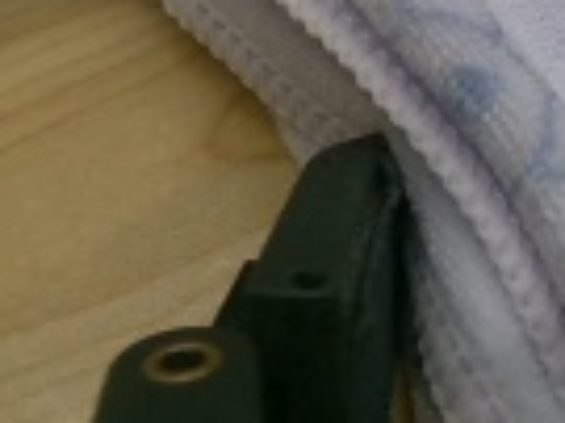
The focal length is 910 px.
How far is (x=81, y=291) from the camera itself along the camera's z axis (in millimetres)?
109

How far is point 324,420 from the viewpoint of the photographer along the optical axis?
0.071 m

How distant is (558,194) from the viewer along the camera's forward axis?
0.262 ft

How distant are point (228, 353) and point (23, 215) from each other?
5.2 centimetres

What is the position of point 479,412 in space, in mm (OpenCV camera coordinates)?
(19, 19, 86)

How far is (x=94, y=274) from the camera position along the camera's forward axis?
11.0cm

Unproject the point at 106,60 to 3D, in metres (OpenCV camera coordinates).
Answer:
(-0.022, -0.020, 0.123)

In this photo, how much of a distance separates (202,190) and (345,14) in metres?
0.034

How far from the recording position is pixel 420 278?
0.089 m

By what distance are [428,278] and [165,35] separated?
0.185 ft

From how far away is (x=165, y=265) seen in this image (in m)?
0.111

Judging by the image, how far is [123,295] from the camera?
0.358ft

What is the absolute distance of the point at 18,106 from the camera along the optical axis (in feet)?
0.391

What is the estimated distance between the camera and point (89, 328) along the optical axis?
0.107 meters

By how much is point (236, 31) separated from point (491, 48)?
0.105 feet

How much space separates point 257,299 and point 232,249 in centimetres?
4.3

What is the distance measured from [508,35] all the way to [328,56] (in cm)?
1.9

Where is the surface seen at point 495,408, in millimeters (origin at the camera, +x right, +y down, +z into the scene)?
(20, 18, 83)
